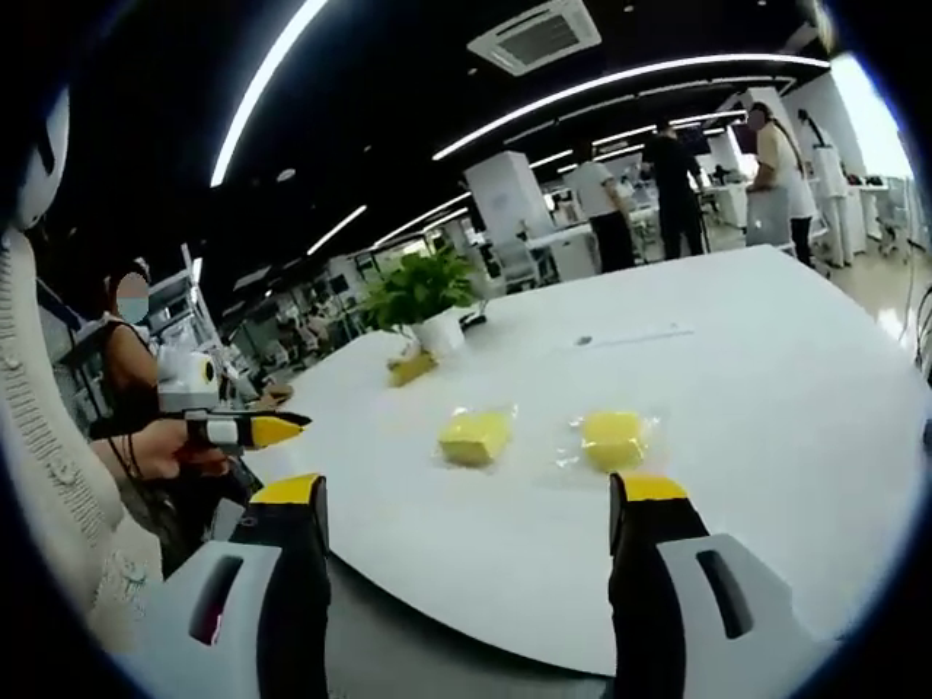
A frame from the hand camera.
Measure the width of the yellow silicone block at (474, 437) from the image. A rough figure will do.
The yellow silicone block at (474, 437): about 4 in.
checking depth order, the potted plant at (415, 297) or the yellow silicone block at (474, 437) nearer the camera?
the yellow silicone block
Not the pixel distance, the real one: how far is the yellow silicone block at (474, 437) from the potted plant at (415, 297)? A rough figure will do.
Around 19 in, point to point.
